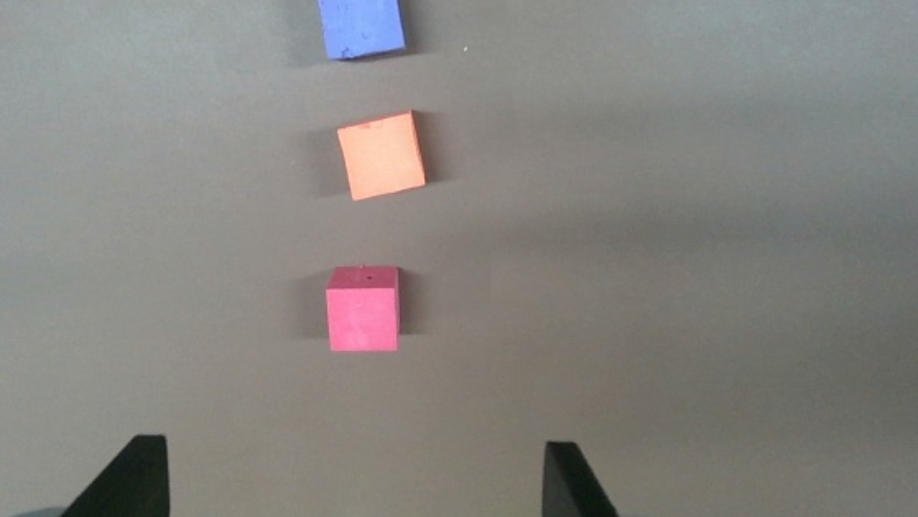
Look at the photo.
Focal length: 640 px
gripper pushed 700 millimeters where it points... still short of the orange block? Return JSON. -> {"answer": false}
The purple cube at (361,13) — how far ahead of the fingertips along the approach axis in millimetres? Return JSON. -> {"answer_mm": 349}
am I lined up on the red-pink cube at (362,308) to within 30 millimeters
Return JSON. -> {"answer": false}
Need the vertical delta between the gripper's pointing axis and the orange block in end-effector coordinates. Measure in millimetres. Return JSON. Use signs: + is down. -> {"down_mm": -96}
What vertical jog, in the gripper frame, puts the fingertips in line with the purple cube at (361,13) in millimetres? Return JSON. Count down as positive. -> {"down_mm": -204}
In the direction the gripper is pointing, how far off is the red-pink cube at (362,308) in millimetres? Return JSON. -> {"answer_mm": 392}
